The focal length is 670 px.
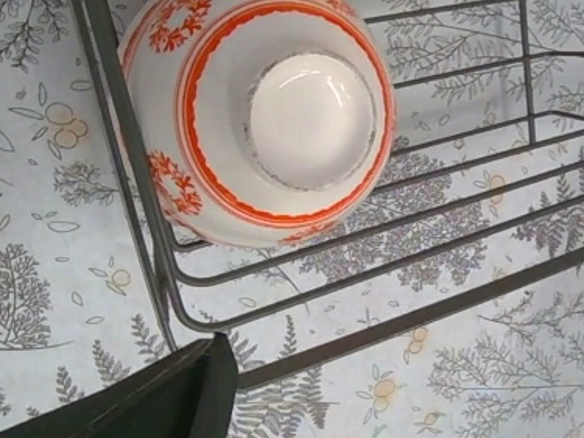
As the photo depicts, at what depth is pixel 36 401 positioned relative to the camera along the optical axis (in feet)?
1.018

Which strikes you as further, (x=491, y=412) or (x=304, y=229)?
(x=491, y=412)

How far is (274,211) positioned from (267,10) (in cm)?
7.0

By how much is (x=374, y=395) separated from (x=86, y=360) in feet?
0.497

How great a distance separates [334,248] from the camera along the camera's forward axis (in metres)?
0.343

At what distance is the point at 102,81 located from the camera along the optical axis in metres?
0.287

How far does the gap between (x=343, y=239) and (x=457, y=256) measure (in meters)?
0.074

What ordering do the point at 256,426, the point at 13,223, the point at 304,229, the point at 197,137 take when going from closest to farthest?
the point at 197,137 < the point at 304,229 < the point at 13,223 < the point at 256,426

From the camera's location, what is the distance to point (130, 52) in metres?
0.253

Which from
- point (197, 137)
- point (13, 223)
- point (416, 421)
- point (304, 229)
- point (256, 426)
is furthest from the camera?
point (416, 421)

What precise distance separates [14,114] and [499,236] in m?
0.248

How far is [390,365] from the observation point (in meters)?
0.371

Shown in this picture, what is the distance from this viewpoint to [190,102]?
0.775 feet

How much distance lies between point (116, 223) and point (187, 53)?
97 mm

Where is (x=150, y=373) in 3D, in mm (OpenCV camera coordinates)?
(-24, 27, 122)

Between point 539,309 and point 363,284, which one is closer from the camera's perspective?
point 363,284

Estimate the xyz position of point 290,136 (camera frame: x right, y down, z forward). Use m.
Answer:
(0.001, -0.027, 0.231)

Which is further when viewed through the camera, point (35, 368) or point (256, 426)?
point (256, 426)

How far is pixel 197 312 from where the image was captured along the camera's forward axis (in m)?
0.326

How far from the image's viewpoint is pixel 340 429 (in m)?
0.370

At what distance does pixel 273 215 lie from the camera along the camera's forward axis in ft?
0.831

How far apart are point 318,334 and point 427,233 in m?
0.080

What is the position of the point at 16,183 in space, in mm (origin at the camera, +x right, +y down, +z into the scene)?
(-105, -13, 289)
